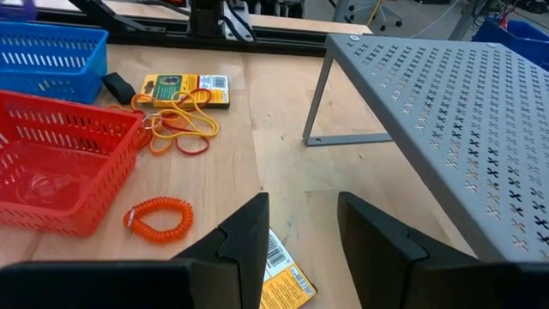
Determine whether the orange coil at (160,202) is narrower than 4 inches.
yes
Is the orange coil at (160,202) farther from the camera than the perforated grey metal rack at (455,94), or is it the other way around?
the orange coil
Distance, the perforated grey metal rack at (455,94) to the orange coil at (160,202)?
26.8 centimeters
